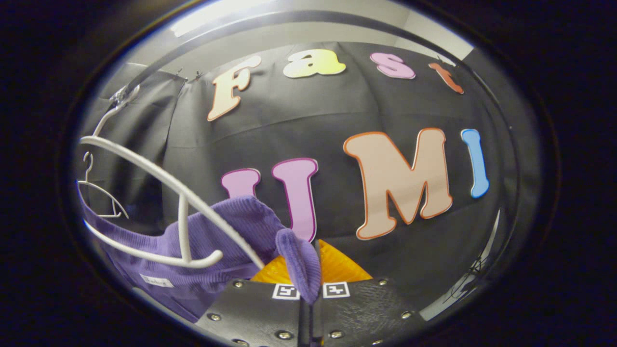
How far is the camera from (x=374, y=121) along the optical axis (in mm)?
374

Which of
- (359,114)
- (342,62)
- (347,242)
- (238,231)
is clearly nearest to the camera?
(238,231)

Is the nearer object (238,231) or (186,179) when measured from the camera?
(238,231)

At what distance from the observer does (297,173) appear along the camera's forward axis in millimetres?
376

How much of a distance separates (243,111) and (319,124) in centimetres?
27.2

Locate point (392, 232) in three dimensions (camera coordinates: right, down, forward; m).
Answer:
(0.210, 0.158, 0.328)

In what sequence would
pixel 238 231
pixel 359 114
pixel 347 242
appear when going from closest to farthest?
pixel 238 231 → pixel 347 242 → pixel 359 114

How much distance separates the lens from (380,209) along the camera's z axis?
0.338m

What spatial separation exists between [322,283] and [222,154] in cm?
48.6

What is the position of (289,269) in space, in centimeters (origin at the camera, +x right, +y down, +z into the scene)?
(-1.2, 6.7, 8.1)

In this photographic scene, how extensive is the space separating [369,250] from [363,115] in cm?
40.9

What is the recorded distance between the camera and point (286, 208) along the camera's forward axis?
373 millimetres

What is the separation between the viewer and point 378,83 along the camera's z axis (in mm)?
404

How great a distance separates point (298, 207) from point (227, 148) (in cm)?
30.8

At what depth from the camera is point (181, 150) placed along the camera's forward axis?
439 mm

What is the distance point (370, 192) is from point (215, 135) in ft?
1.742

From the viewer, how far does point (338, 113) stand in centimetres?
39.0

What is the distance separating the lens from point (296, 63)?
1.506ft

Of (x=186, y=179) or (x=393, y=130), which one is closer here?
(x=393, y=130)

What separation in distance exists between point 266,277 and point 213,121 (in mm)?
597

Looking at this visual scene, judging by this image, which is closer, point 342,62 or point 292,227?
point 292,227

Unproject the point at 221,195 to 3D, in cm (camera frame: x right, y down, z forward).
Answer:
(-27.3, 6.4, 41.7)

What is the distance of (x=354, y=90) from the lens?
0.403m
